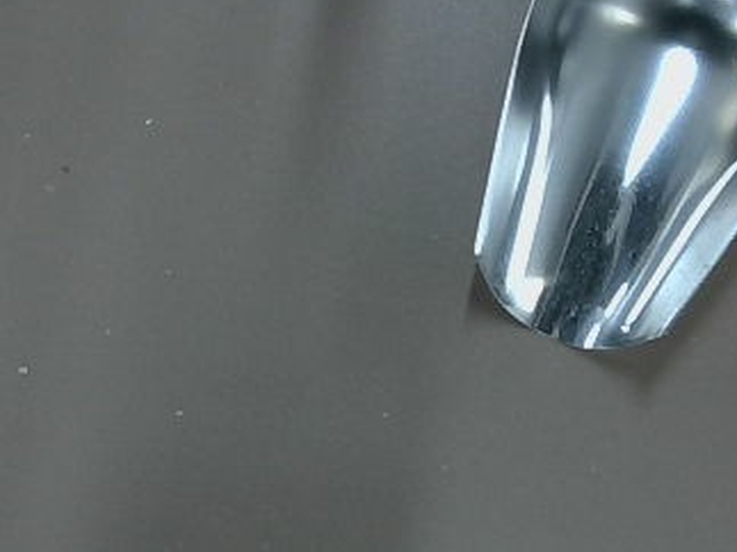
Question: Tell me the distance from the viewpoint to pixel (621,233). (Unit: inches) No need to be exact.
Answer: about 13 inches

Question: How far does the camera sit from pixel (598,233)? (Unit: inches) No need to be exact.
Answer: about 13 inches

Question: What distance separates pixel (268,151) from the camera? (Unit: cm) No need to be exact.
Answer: about 38 centimetres

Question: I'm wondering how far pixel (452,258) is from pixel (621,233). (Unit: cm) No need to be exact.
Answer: about 6 centimetres

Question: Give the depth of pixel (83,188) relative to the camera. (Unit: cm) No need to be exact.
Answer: about 38 centimetres

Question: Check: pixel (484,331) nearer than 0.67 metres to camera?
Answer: yes

